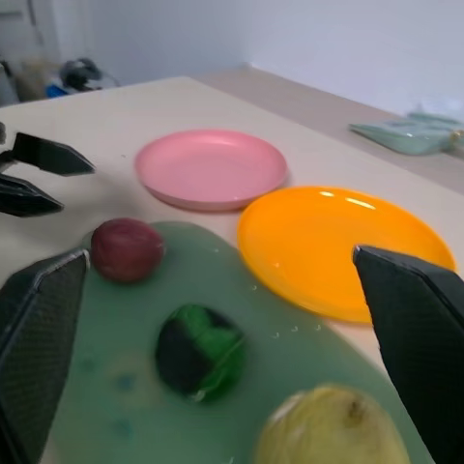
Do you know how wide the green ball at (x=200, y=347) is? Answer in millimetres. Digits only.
56
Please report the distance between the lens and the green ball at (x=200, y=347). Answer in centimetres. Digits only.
22.7
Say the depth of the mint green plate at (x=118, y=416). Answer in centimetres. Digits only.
24.7
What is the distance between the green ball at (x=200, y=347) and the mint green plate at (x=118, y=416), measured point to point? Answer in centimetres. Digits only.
7.6
